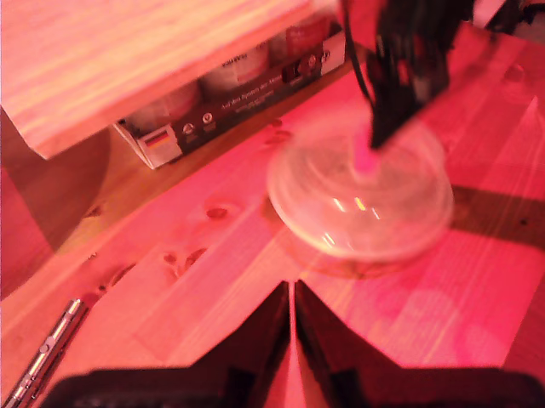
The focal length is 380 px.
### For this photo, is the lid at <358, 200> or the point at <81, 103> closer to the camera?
The point at <81, 103>.

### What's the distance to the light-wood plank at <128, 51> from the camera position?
~0.372 m.

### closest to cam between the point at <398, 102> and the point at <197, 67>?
The point at <398, 102>.

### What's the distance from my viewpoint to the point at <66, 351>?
~0.352 m.

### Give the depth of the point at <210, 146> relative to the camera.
~0.488 m.

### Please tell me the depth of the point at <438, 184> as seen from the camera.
~0.424 m.

